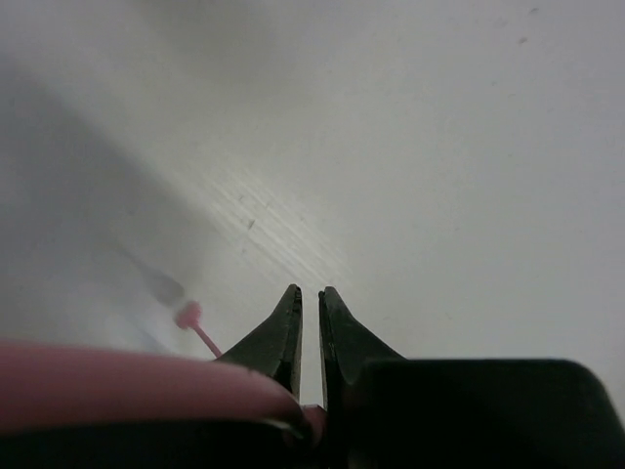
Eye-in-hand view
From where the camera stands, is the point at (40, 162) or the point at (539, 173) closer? The point at (40, 162)
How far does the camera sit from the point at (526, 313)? 0.377 meters
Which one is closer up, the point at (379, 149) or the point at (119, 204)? The point at (119, 204)
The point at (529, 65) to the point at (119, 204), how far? 0.344 meters
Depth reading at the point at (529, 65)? 0.328 meters
